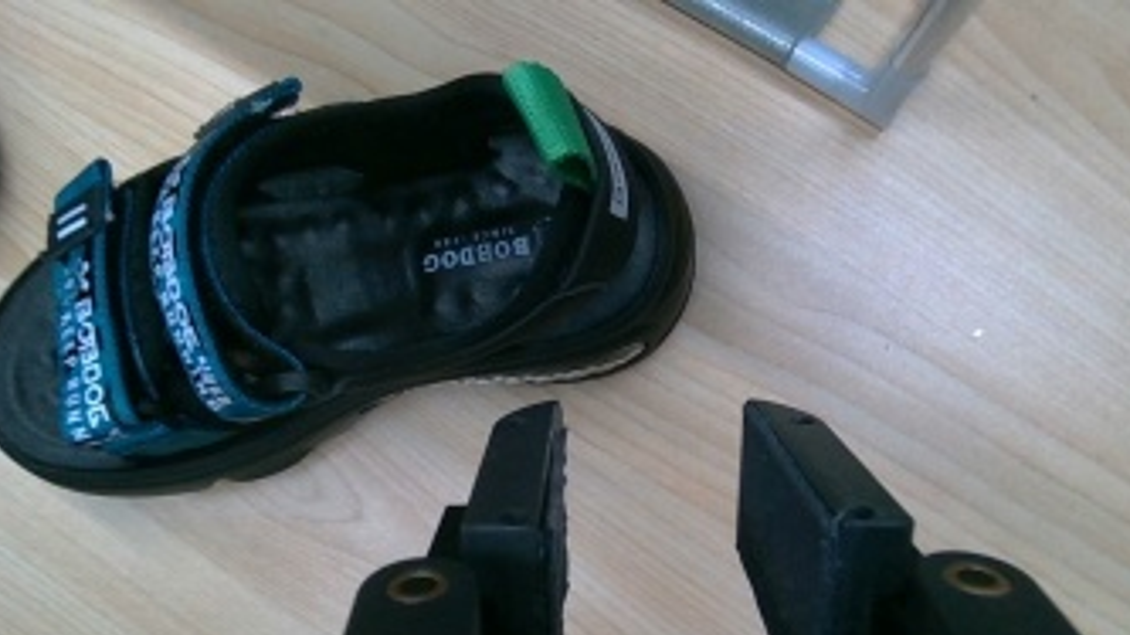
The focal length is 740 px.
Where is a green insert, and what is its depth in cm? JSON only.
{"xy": [531, 83], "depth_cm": 12.1}
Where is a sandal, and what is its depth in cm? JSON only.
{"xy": [381, 246], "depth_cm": 19.6}
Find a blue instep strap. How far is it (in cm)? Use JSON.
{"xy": [191, 297], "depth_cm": 13.2}
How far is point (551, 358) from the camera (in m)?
0.191
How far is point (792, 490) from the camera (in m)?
0.084
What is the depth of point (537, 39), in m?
0.225
